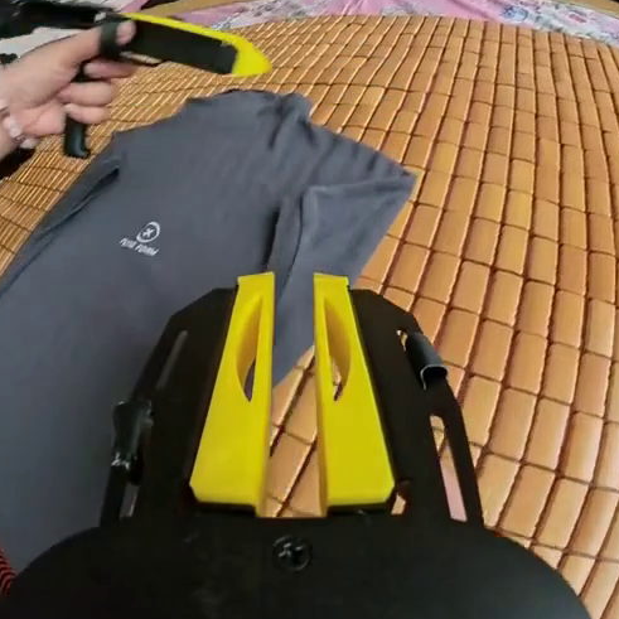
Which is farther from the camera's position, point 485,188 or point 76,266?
point 76,266

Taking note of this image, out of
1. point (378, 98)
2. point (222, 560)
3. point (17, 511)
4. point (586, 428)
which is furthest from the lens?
point (378, 98)

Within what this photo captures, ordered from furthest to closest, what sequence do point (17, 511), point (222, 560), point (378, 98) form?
point (378, 98), point (17, 511), point (222, 560)

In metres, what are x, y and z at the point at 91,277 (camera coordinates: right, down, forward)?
(-0.213, -0.027, 0.305)

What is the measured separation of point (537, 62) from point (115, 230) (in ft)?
1.693

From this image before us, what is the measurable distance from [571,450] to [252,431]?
0.187 meters

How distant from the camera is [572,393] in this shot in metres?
0.170

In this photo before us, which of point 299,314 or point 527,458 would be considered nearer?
point 527,458

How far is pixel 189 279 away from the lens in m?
0.275

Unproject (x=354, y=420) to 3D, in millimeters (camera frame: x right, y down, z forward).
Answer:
(10, 23, 73)

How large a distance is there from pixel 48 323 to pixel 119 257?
0.330ft

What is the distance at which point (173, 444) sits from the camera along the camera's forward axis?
0.066m

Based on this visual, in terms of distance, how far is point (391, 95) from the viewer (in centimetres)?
31.8

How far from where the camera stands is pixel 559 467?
156 mm

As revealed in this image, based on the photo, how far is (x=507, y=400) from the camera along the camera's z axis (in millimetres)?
180

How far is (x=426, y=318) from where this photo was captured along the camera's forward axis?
215mm

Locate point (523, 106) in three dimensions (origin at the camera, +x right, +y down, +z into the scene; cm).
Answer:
(21.2, -19.1, 27.2)

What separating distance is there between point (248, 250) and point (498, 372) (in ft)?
0.651

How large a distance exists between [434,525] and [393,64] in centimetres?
44.1

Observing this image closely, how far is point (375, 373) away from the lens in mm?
83

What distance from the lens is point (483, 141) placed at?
26.4cm

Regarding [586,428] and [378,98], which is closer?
[586,428]

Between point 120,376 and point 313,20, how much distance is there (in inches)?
22.99
